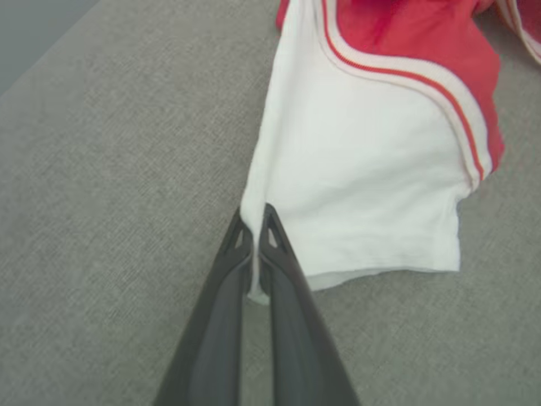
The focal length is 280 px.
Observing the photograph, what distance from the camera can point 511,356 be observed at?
15.7 cm

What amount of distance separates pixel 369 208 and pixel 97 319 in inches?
6.02

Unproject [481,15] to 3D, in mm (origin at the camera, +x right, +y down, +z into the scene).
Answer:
(148, -131, 192)

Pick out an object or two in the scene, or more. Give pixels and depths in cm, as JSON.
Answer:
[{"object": "sleeve", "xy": [364, 198], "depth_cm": 13.7}]

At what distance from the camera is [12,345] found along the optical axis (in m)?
0.14

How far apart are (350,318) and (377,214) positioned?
0.06 m

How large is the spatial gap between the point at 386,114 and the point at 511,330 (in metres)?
0.14

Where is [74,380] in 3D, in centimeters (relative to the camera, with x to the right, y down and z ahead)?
(-10.2, 9.3, 13.3)

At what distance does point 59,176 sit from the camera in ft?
0.52

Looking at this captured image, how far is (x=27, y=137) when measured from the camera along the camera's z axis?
0.17 meters

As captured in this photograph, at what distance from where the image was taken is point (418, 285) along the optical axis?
156 mm

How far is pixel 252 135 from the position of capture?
0.17 m

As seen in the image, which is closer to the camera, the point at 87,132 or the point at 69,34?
the point at 87,132

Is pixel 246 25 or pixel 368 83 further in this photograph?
pixel 246 25

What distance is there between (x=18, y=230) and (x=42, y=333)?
6.3 cm

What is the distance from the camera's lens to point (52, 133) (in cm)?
16.7

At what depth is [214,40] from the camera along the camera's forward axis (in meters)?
0.18
